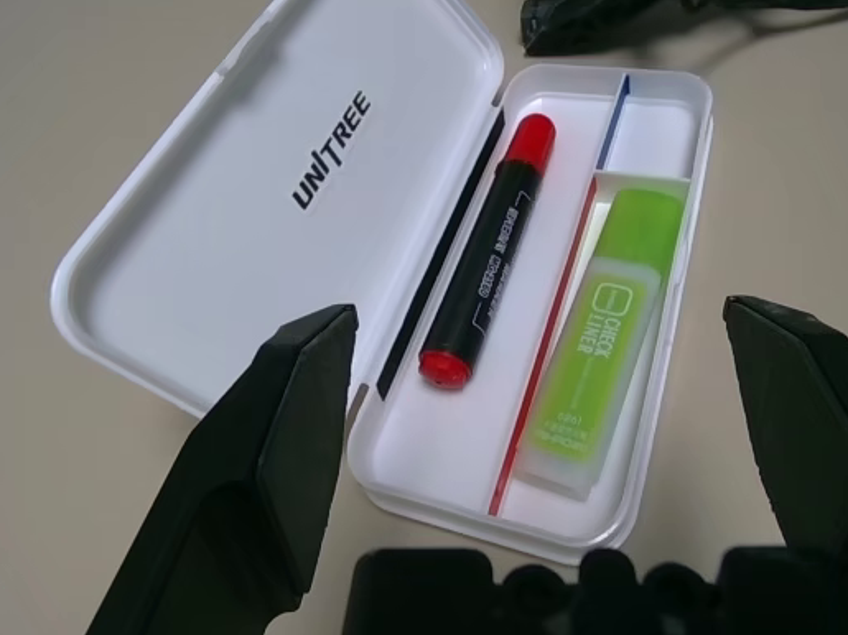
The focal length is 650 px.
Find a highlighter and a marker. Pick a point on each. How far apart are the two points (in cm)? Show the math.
Highlighter: at (578, 402), depth ≈ 19.6 cm
Marker: at (458, 333), depth ≈ 21.3 cm
Gap in the image plane ≈ 4.2 cm
Depth gap = 21.3 − 19.6 = 1.7 cm
Total distance = √(gap in the image plane² + depth gap²) = √(4.2² + 1.7²) = 4.5 cm
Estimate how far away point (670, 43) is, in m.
0.31
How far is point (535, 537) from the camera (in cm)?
17.9
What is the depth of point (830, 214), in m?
0.24
